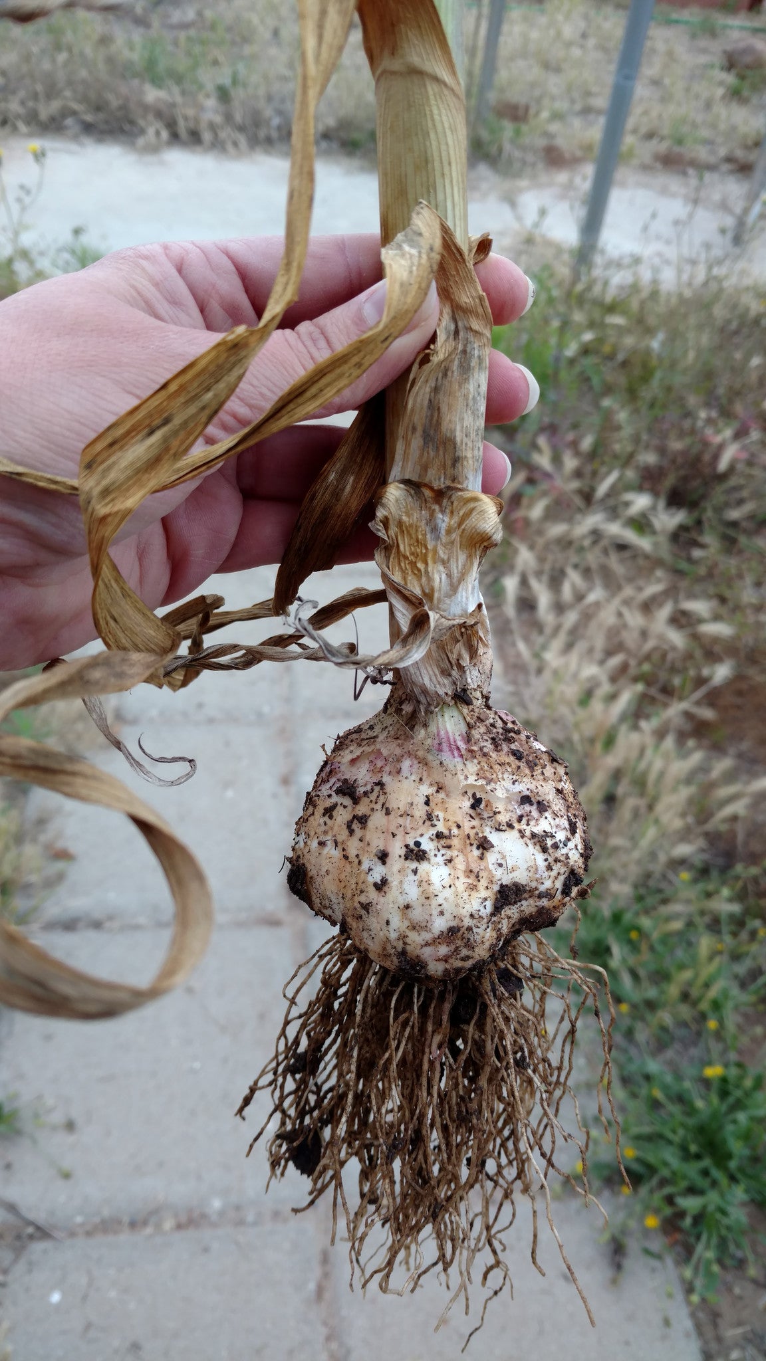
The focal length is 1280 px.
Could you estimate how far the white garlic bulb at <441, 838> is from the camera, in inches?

around 10.3 inches

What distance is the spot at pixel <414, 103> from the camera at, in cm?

around 25.5 centimeters

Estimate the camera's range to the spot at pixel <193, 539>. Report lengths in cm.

around 36.8 centimeters

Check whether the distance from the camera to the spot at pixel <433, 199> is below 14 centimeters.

no

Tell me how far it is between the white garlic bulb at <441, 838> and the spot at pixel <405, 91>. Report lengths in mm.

around 151 millimeters

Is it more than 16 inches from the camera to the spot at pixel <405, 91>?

no

